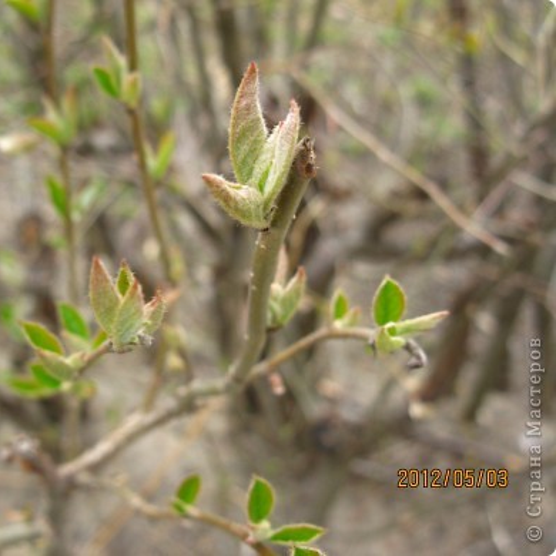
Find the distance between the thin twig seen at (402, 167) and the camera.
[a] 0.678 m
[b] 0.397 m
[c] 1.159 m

b

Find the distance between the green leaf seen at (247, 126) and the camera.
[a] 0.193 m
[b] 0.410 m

a

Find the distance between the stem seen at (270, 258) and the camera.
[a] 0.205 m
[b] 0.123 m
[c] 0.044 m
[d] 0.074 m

a

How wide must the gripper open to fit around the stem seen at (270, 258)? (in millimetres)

4 mm

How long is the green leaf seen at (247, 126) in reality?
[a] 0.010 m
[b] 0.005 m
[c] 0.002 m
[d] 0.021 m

d

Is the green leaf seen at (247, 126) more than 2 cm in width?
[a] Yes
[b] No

b

